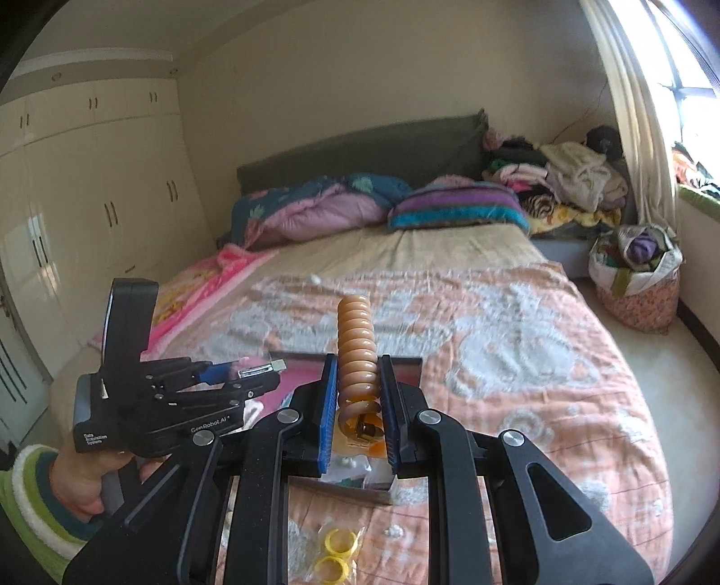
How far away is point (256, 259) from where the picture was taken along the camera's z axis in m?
1.279

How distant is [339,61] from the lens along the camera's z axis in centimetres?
171.1

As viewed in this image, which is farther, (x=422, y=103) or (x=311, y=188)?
(x=422, y=103)

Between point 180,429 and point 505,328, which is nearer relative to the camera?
point 180,429

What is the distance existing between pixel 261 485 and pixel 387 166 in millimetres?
2114

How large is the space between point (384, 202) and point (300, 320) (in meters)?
0.889

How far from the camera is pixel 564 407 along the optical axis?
0.890 feet

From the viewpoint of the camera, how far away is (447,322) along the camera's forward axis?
53.7 centimetres

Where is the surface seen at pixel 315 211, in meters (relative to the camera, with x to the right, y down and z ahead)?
(-0.222, -0.433, 1.376)

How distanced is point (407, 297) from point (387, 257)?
31.6 cm

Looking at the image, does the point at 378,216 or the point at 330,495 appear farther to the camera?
the point at 378,216

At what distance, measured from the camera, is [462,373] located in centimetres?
40.0

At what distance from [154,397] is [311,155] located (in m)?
2.267

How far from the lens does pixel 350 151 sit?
1.944 m

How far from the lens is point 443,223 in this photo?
3.703ft

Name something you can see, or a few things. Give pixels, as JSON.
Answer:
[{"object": "striped sleeve", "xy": [32, 500]}, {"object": "orange coil hair tie", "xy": [358, 347]}]

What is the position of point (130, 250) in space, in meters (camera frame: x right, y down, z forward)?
(-2.035, -0.397, 1.825)

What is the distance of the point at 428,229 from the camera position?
117.4 centimetres
